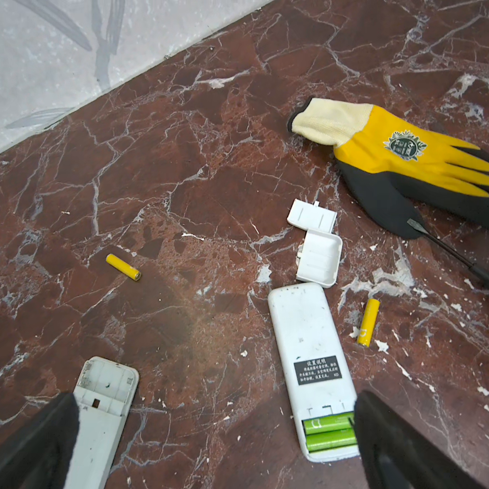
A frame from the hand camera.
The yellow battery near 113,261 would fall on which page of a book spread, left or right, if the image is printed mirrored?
Right.
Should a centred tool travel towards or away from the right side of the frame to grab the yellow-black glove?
Towards.
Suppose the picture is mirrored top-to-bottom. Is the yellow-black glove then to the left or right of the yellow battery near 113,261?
Right.
